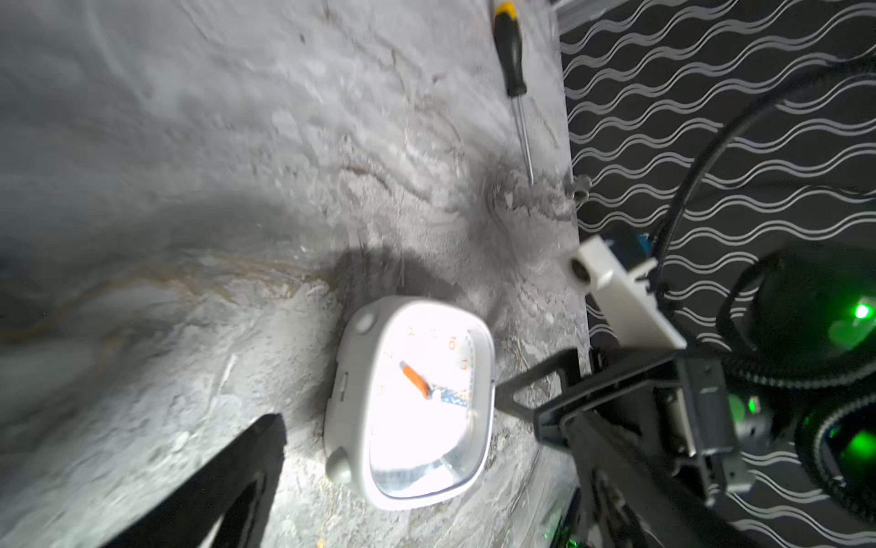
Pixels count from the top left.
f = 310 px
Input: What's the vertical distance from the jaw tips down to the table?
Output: The drop is 8.1 cm.
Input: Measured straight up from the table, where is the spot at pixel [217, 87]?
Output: It's 0.0 cm up.
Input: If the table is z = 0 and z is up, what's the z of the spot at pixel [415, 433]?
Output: Its height is 3.5 cm.
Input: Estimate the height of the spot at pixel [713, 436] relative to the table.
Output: Its height is 15.3 cm.
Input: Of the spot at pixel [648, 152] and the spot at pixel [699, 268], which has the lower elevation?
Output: The spot at pixel [648, 152] is lower.
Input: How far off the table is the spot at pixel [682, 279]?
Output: Its height is 15.0 cm.
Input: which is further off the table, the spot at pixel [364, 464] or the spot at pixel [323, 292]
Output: The spot at pixel [364, 464] is higher.
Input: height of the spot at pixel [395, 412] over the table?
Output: It's 3.3 cm up.
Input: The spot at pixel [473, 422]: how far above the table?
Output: It's 4.1 cm up.
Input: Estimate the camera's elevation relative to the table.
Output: It's 14.3 cm up.
